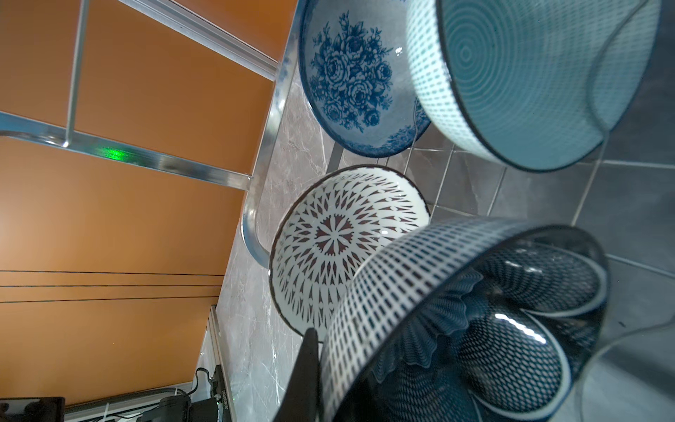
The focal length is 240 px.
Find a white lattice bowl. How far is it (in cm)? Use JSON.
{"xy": [364, 205], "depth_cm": 17.6}
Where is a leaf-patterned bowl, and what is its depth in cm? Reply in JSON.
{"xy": [354, 75], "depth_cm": 17.9}
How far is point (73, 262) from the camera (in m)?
0.578
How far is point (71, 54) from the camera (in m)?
0.492
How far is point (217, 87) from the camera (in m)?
0.639
